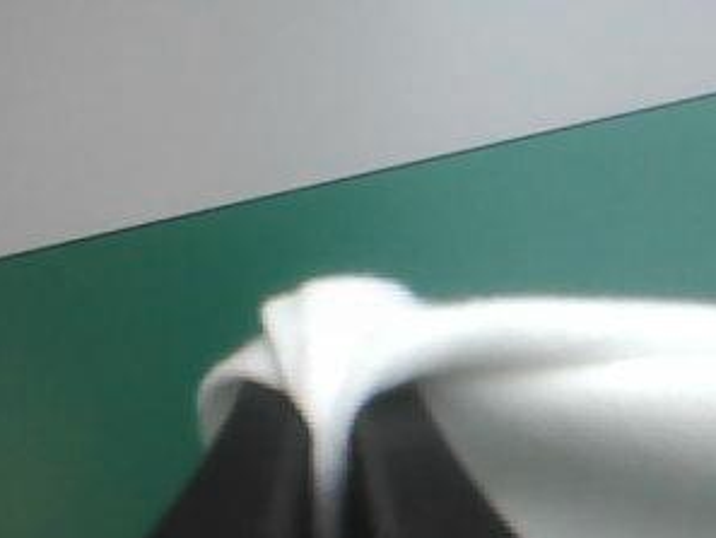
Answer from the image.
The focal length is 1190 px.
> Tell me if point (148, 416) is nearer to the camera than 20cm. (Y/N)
N
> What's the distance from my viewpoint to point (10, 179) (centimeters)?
191.0
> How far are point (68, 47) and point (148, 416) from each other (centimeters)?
158.5
